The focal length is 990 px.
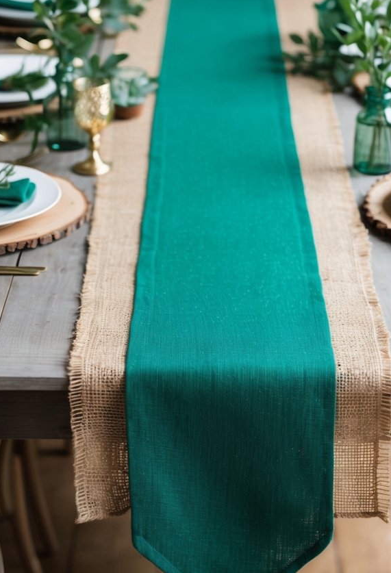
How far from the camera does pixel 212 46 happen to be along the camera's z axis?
7.80 feet

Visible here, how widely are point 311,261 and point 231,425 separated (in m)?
0.33

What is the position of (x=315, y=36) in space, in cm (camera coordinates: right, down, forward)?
(27, -56, 220)

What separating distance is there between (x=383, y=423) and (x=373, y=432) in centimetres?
2

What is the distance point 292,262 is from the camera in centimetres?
145

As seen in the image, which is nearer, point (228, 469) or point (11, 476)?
point (228, 469)

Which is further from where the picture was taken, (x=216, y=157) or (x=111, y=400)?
(x=216, y=157)

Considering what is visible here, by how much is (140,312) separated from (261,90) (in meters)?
0.94

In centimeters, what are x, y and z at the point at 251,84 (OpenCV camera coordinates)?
(12, -44, 215)

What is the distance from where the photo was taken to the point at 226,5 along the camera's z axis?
2.67 m

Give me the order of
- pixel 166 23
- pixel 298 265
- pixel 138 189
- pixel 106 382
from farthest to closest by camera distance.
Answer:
pixel 166 23 → pixel 138 189 → pixel 298 265 → pixel 106 382

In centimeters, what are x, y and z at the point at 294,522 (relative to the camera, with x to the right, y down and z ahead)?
(13, 31, 129)

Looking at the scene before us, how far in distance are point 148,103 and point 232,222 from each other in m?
0.60

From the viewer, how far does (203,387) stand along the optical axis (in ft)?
3.97

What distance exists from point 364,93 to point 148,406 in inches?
41.1

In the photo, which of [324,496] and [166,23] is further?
[166,23]

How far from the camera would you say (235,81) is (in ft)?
7.11

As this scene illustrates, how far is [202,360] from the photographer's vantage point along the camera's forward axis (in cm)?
122

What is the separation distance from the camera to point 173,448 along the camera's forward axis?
4.12 ft

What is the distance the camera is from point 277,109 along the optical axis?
201 cm

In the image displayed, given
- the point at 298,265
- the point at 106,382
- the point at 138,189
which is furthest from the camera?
the point at 138,189

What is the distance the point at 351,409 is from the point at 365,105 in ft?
2.30

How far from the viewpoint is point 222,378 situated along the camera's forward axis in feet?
3.96
